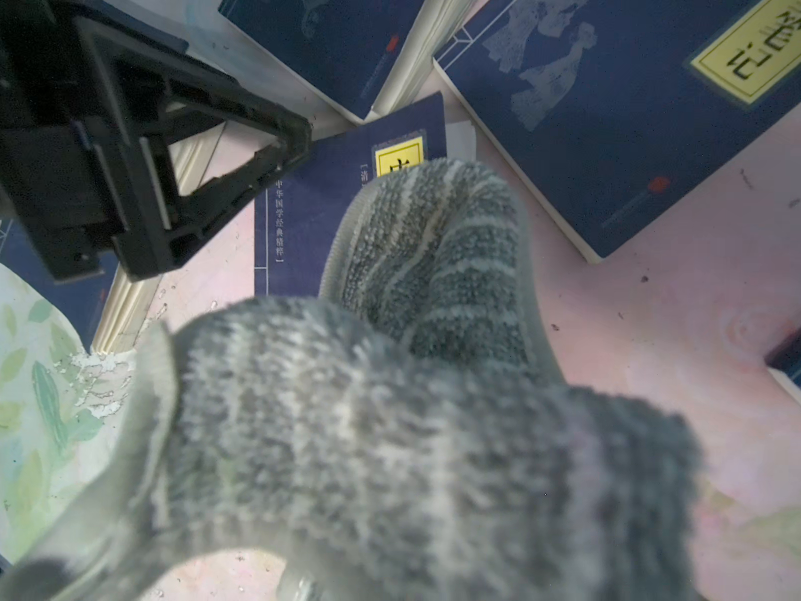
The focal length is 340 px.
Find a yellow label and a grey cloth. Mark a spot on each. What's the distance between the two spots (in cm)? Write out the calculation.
Yellow label: at (401, 155), depth ≈ 18.4 cm
Grey cloth: at (408, 483), depth ≈ 5.5 cm
Gap across the image ≈ 10.3 cm
Depth gap = 18.4 − 5.5 = 12.9 cm
Total distance = √(gap across the image² + depth gap²) = √(10.3² + 12.9²) = 16.5 cm
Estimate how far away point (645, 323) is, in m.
0.17
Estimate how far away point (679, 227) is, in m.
0.17
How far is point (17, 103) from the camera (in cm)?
9.0
